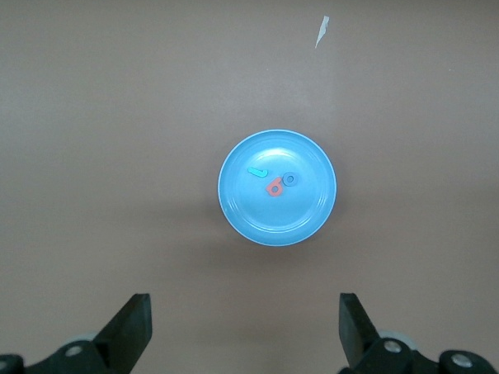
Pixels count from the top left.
If the hand keeps moving straight where it points, how far until the fingertips are level with the blue plate at <280, 222>? (in meters) -> about 0.391 meters
Would you need to slide right to line up with the blue plate at <280, 222>? Return a boolean. -> true
